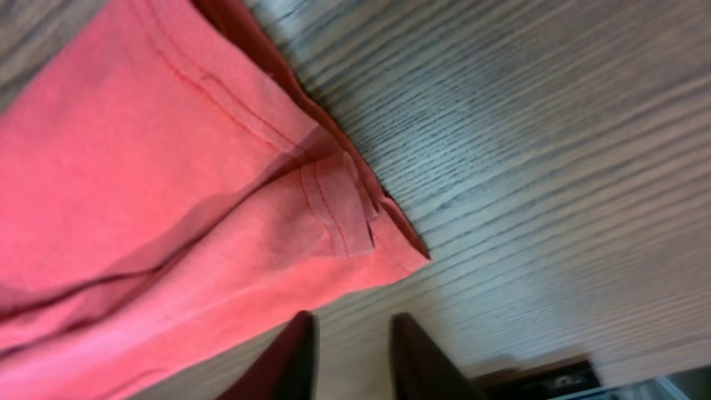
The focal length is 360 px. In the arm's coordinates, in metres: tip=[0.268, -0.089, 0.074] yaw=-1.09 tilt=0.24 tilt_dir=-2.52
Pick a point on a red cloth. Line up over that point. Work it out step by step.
Red cloth: pixel (201, 217)
Where the gripper would land: (347, 172)
Gap right in the image ~ -0.071 m
Gap up in the image ~ -0.031 m
Image right, in the arm's axes = (cos(yaw), sin(yaw)) = (cos(-1.09), sin(-1.09)) = (0.462, -0.887)
Image up, in the arm's axes = (-sin(yaw), cos(yaw)) = (0.887, 0.462)
Move = gap right * image right + gap up * image up = -0.071 * (0.462, -0.887) + (-0.031) * (0.887, 0.462) = (-0.060, 0.049) m
Target = tip + move = (0.268, -0.089) + (-0.060, 0.049) = (0.208, -0.040) m
Distance to move = sqrt((-0.060)**2 + 0.049**2) = 0.077 m
Lined up before moving (within 0.02 m)? 0.077 >= 0.02, so no
